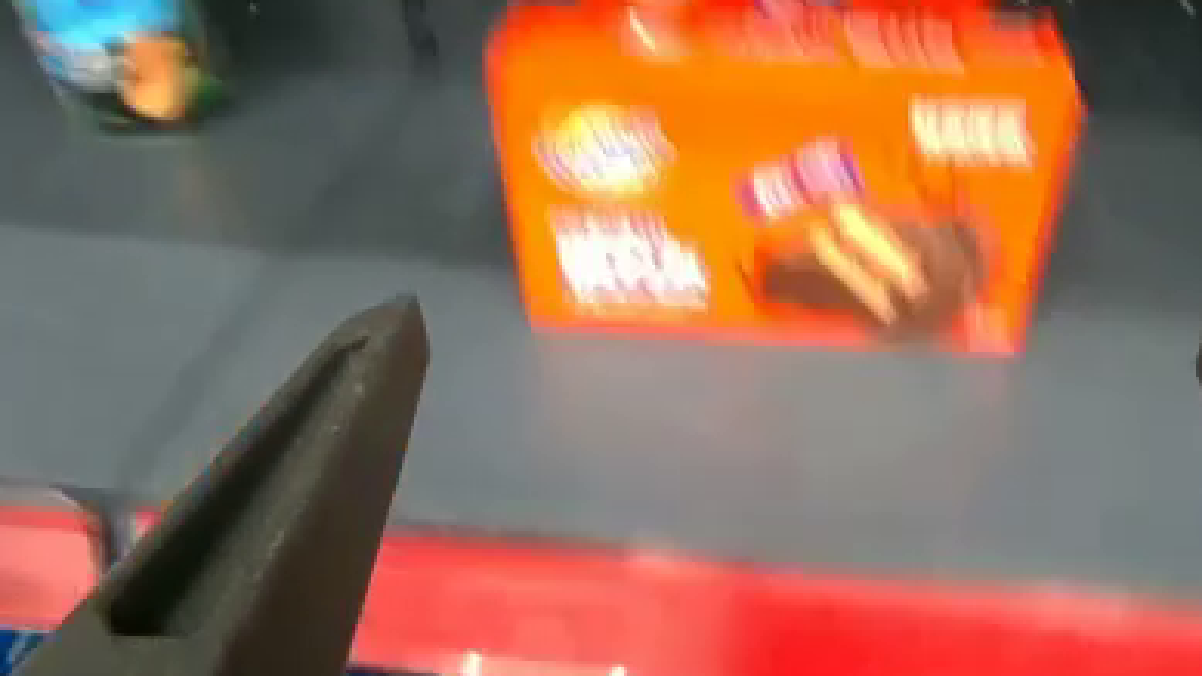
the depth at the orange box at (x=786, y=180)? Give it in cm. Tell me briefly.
32 centimeters, roughly.
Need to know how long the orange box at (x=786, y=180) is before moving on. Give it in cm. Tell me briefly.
Maybe 18 centimeters.
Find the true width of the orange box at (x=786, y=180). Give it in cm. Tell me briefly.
11 centimeters
